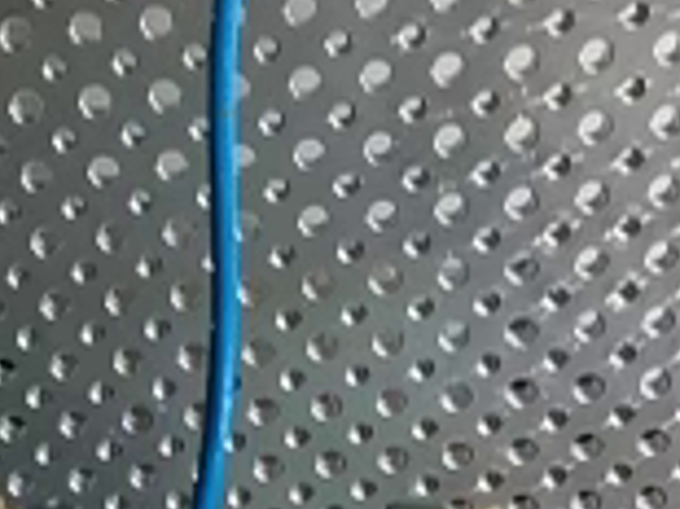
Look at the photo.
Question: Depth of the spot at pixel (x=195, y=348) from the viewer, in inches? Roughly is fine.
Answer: 16

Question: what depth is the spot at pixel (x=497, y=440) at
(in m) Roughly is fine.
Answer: 0.42

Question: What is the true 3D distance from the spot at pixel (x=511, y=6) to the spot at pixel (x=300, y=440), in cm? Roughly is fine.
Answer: 15

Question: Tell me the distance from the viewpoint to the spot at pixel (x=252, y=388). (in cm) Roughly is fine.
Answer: 41

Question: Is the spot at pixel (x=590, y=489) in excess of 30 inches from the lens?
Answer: no

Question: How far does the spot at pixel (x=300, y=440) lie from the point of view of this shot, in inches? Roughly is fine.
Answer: 16

